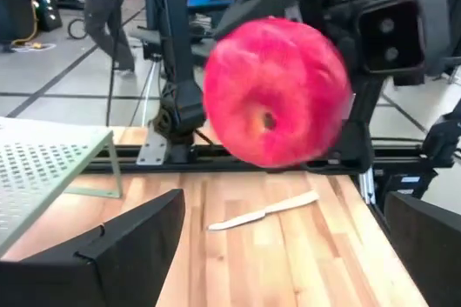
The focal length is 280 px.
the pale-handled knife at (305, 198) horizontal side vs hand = right
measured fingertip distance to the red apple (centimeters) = 4.8
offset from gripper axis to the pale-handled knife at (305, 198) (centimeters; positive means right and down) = 7.4, 20.9
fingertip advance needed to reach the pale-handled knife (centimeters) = 37.8
